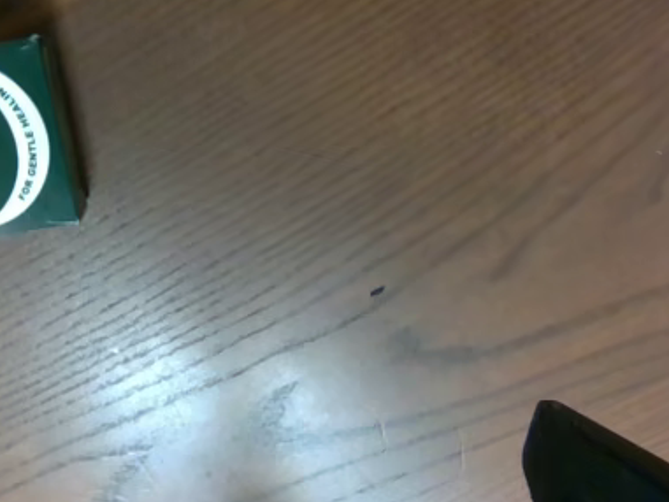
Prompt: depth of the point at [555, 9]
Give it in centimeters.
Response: Approximately 23.1 cm.

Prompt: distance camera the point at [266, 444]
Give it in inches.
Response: It's about 10.6 in away.

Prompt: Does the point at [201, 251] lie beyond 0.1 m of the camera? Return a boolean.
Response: true

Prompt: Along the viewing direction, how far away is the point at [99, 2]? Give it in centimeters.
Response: I'd estimate 18.4 cm.

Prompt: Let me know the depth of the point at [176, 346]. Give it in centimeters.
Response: Its depth is about 23.9 cm.

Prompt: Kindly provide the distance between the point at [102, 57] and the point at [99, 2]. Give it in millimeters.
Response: My estimate is 18 mm.

